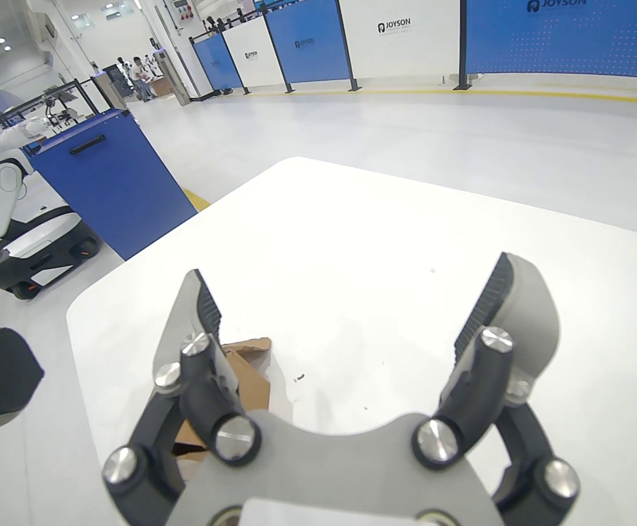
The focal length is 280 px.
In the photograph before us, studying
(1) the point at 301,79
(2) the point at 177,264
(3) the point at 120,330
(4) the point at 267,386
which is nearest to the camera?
(4) the point at 267,386

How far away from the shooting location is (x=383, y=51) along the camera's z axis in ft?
9.754

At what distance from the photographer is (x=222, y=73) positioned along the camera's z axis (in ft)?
16.844

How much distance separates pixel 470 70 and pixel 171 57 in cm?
551.9

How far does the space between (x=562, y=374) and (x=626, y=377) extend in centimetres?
5.2

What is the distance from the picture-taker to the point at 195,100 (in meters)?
5.789

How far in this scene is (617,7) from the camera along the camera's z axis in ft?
4.726

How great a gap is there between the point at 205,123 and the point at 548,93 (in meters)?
4.413

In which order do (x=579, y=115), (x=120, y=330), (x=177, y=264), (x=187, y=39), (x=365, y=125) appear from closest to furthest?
1. (x=120, y=330)
2. (x=177, y=264)
3. (x=579, y=115)
4. (x=365, y=125)
5. (x=187, y=39)

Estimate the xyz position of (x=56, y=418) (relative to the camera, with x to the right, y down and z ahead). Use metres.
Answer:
(-1.068, 0.635, 1.090)

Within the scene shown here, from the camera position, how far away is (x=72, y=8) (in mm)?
4455

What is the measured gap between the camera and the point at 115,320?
45.0 cm

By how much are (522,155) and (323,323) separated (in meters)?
1.925

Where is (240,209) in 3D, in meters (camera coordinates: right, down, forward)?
(-0.163, -0.117, 0.602)

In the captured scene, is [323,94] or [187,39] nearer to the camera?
[323,94]

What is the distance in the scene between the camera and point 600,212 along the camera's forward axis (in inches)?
44.26

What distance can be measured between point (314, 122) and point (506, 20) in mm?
1936

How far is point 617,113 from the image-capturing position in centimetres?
161.4

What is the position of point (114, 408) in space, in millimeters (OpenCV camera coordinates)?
(-246, 177, 332)

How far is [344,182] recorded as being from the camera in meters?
0.568

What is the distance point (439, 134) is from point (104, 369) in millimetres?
2392

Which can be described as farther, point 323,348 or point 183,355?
point 323,348

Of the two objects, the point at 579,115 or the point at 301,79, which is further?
the point at 301,79
